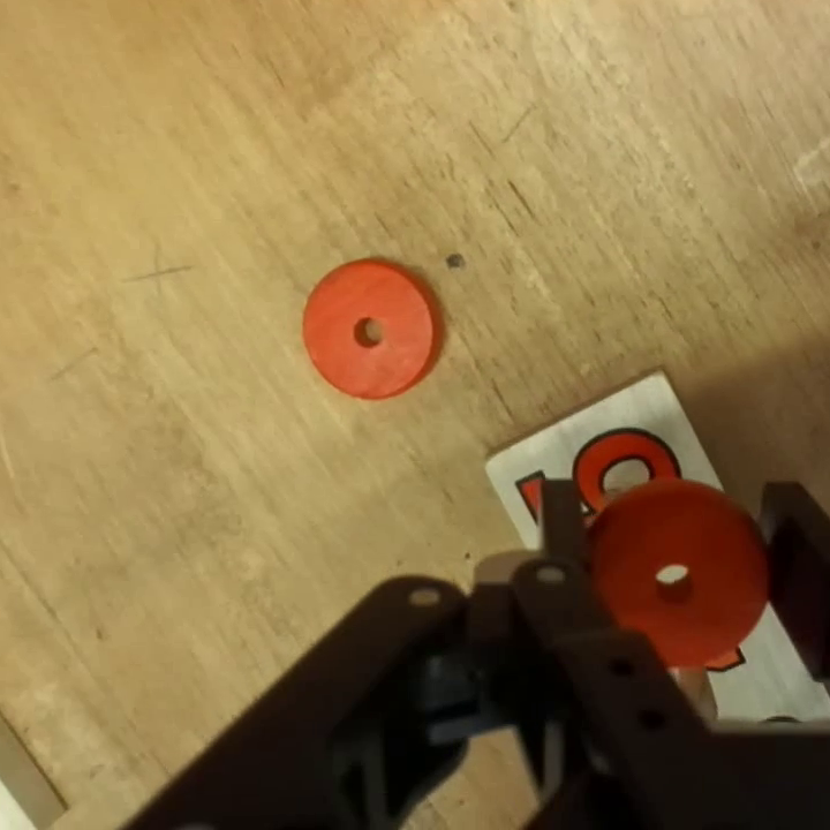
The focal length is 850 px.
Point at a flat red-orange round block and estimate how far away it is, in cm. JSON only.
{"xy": [709, 553], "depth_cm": 15.7}
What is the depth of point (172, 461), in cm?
24.6
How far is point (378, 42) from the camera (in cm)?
21.9
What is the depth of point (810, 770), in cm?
8.9
